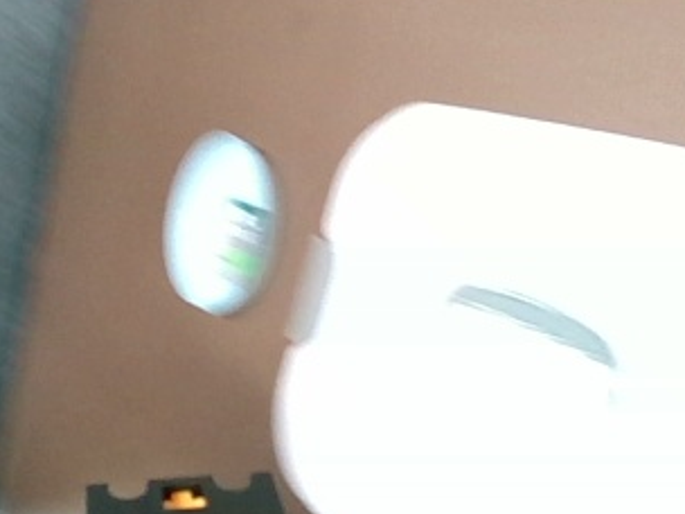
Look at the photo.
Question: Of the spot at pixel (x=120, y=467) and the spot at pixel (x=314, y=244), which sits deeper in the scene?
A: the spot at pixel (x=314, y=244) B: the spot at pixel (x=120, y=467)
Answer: B: the spot at pixel (x=120, y=467)

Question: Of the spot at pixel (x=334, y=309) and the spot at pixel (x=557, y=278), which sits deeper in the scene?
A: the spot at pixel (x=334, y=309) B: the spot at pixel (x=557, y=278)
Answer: A: the spot at pixel (x=334, y=309)

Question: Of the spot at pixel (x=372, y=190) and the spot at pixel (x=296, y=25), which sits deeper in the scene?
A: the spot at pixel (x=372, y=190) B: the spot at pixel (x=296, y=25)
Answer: B: the spot at pixel (x=296, y=25)

